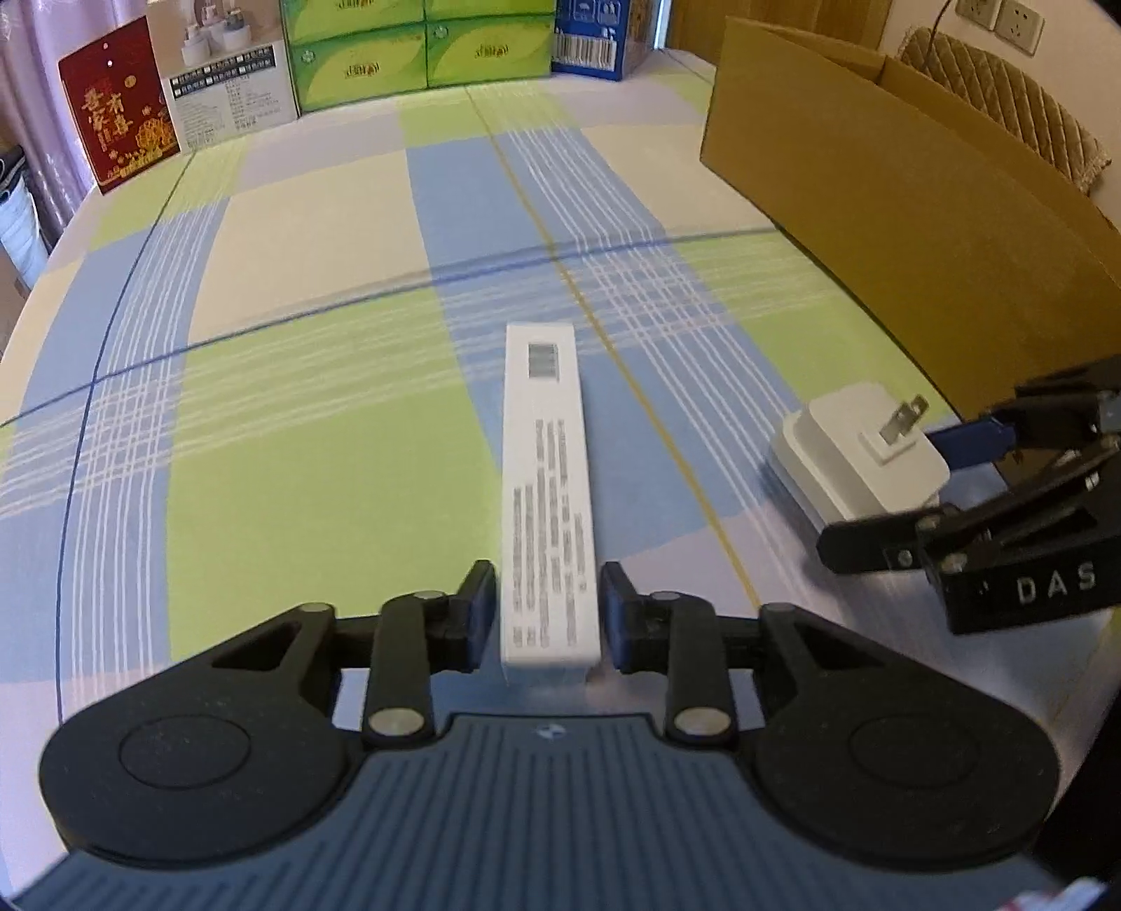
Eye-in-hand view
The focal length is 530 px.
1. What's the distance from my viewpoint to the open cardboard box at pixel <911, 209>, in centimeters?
21.1 centimeters
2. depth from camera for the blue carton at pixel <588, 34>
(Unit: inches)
16.7 inches
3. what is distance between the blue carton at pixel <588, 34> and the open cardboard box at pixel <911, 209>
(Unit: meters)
0.404 meters
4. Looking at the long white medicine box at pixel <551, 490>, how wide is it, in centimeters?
2.4 centimeters
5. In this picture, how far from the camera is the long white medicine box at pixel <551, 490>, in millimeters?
145 millimeters
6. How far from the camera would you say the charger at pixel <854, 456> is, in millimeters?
156 millimeters
